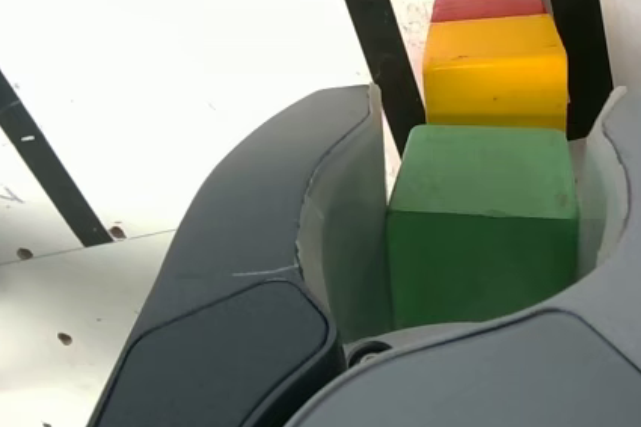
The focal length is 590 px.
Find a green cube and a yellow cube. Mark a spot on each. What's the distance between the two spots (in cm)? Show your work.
Green cube: pixel (462, 240), depth ≈ 12.1 cm
Yellow cube: pixel (495, 71), depth ≈ 16.4 cm
Difference in the image plane ≈ 4.3 cm
Depth difference = 16.4 − 12.1 = 4.3 cm
Straight-line distance = √(difference in the image plane² + depth difference²) = √(4.3² + 4.3²) = 6.1 cm
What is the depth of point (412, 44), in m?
0.247
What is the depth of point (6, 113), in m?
0.288
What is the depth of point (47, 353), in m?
0.375
